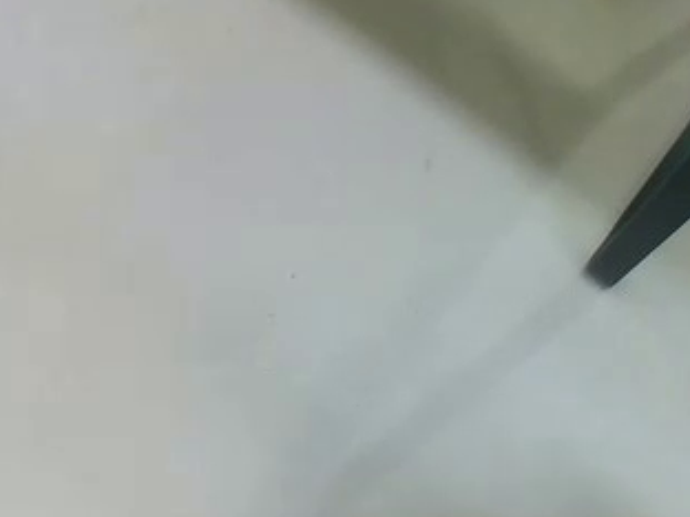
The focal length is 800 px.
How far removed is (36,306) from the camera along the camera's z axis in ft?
0.892

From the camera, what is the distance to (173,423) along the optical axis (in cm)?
25.9

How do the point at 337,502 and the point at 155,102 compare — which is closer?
the point at 337,502

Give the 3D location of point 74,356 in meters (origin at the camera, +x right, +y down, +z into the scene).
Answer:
(-0.095, 0.033, 0.267)

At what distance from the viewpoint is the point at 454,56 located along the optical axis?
28.4cm

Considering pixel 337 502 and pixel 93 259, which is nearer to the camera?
pixel 337 502

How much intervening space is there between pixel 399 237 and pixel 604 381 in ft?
0.277

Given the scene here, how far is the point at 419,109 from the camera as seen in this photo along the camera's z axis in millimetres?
280

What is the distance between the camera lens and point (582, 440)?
24.9 centimetres

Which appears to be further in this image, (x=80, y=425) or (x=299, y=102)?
(x=299, y=102)

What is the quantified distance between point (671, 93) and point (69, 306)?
0.231 m

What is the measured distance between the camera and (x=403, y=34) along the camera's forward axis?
11.32 inches

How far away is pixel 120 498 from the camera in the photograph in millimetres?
255

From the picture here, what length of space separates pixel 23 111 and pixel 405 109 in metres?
0.147

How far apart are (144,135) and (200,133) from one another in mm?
21

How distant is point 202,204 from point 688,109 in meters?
0.180

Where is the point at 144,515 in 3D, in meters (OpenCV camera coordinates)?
(-0.069, 0.084, 0.253)

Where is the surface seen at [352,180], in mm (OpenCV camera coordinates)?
(2, -27, 275)

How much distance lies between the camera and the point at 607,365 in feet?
0.834

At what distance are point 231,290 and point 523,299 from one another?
0.322 ft

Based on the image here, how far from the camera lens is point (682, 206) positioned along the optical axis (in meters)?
0.178
